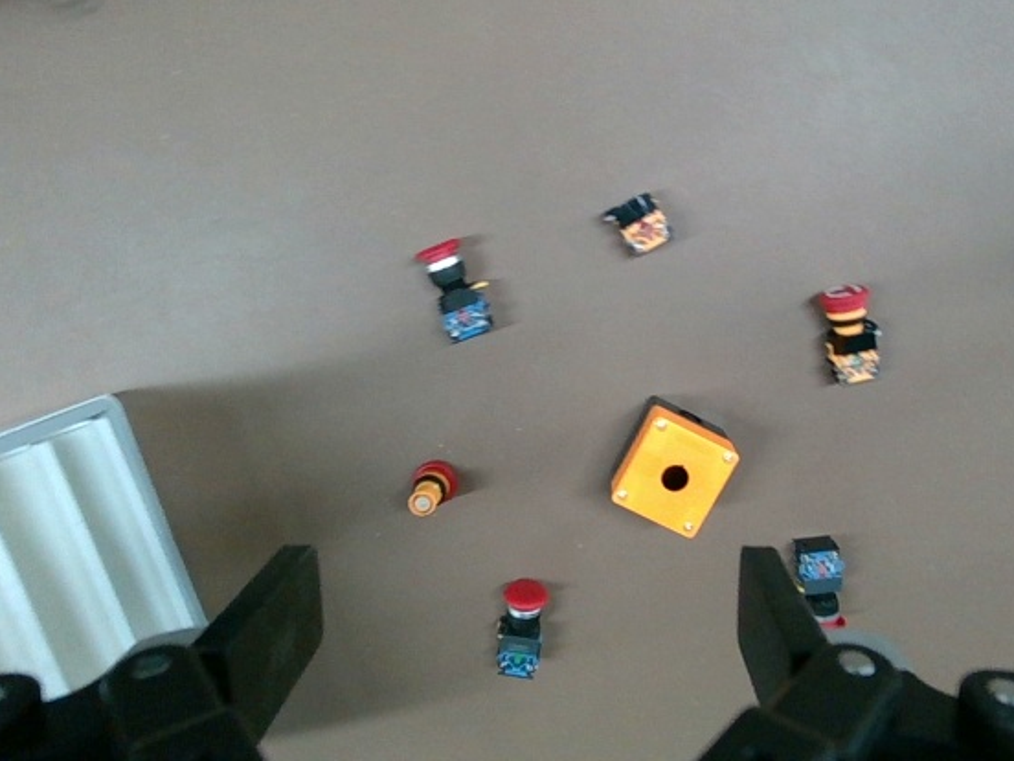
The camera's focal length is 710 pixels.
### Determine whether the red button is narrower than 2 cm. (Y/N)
N.

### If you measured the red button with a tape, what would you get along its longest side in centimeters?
Roughly 8.5 cm.

